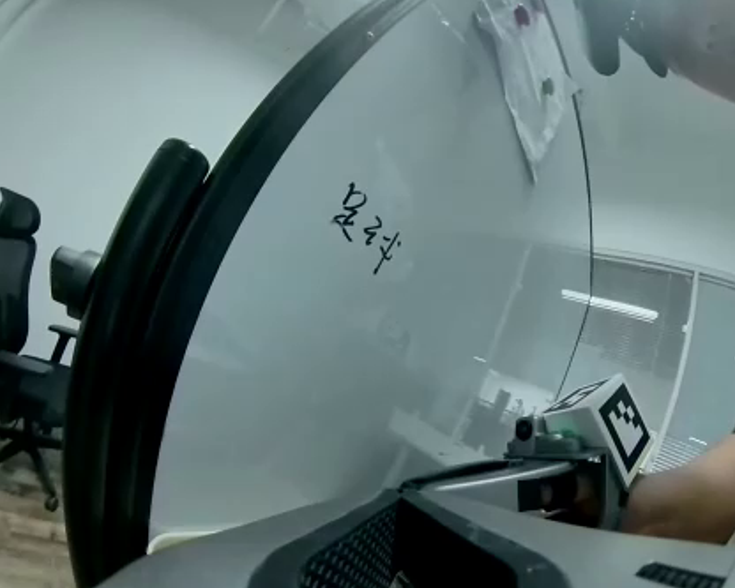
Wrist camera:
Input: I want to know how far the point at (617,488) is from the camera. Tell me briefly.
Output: Close to 0.095 m.
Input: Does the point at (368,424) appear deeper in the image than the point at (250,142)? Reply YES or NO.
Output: YES.
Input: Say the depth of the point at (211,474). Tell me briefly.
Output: Roughly 0.104 m.
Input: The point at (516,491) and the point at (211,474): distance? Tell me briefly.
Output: That's roughly 0.169 m.
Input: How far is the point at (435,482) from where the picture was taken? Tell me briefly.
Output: The point at (435,482) sits about 0.127 m away.
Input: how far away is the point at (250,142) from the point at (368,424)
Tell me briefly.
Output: It comes to 0.178 m.
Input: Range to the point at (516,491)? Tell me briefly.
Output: About 0.111 m.
